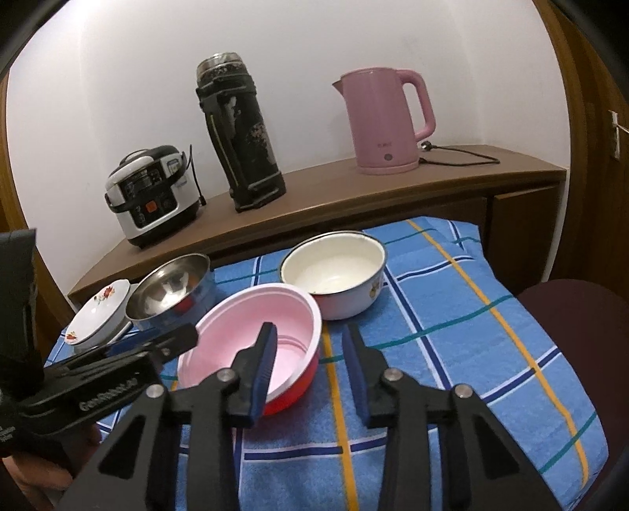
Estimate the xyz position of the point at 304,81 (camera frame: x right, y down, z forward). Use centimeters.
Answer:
(-0.8, -55.5, 55.2)

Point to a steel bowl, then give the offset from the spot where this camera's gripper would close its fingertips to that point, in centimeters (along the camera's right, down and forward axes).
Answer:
(169, 291), offset (-18.6, -0.7, 15.7)

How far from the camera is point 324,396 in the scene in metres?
0.161

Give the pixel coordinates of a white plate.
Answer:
(96, 314)

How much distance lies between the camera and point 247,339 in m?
0.208

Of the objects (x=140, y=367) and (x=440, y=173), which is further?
(x=440, y=173)

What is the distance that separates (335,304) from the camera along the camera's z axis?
196 mm

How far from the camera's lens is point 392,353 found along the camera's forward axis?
17.6 centimetres

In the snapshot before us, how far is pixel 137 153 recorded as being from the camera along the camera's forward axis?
0.412 meters

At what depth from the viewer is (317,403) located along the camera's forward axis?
156 mm

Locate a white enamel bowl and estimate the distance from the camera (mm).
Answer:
(334, 271), 270 mm

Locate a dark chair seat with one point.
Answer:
(578, 314)

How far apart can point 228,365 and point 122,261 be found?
466 mm

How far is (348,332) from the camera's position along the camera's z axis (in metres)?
0.109

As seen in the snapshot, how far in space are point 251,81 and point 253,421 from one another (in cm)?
50.5

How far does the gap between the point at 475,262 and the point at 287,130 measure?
24.64 inches

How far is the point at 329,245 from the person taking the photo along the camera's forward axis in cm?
27.0

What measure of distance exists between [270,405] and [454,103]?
0.952 m

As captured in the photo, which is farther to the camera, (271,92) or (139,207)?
(271,92)

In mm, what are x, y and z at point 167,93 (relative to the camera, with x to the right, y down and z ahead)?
(-448, -564, 519)

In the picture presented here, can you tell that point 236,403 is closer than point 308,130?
Yes
